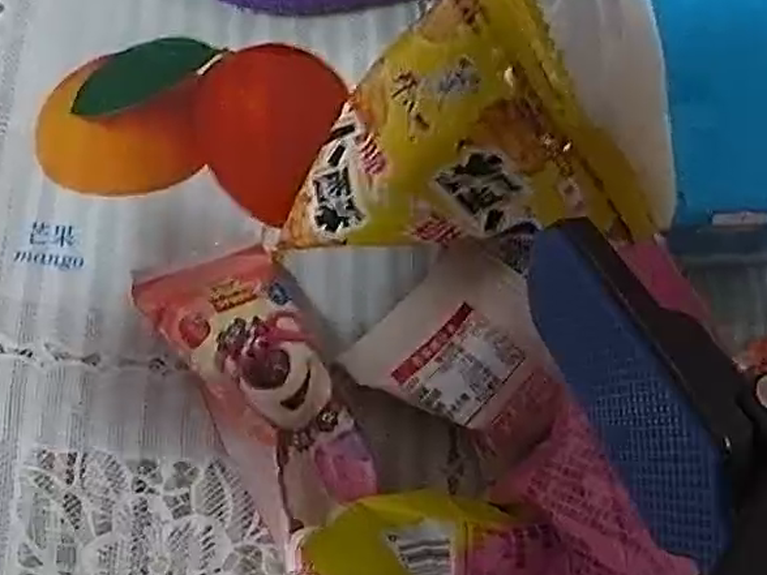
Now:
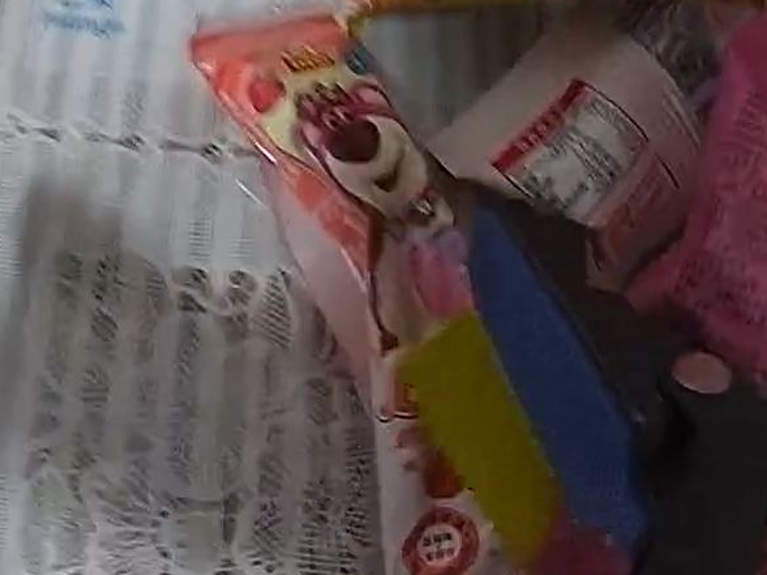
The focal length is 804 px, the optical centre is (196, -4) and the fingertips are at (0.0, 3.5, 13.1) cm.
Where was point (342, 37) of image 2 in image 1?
[267, 267]
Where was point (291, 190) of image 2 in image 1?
[217, 405]
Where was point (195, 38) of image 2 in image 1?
[135, 284]
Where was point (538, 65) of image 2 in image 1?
[434, 290]
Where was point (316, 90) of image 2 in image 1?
[237, 326]
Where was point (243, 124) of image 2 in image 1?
[177, 354]
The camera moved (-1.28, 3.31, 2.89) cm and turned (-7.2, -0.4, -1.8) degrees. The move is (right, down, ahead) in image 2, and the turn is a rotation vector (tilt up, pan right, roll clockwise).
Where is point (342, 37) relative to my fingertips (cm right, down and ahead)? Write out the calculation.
In image 1: (267, 267)
Lens distortion: too large to triangulate
Estimated depth ~ 15.8 cm
Right of the camera = (x - centre x) * depth / focal length = (342 - 196) * 15.8 / 804 = 2.9 cm
Down from the camera = (y - centre y) * depth / focal length = (37 - (-4)) * 15.8 / 804 = 0.8 cm
From the fingertips = (right, down, depth) - fingertips = (2.9, 0.8, 15.8) - (0.0, 3.5, 13.1) = (2.9, -2.7, 2.7) cm
Would closing now pinch that exact spot? no
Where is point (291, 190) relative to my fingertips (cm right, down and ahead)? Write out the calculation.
In image 1: (217, 405)
Lens distortion: too large to triangulate
Estimated depth ~ 13.7 cm
Right of the camera = (x - centre x) * depth / focal length = (291 - 196) * 13.7 / 804 = 1.6 cm
Down from the camera = (y - centre y) * depth / focal length = (190 - (-4)) * 13.7 / 804 = 3.3 cm
From the fingertips = (right, down, depth) - fingertips = (1.6, 3.3, 13.7) - (0.0, 3.5, 13.1) = (1.6, -0.2, 0.6) cm
Would closing now pinch that exact spot? maybe
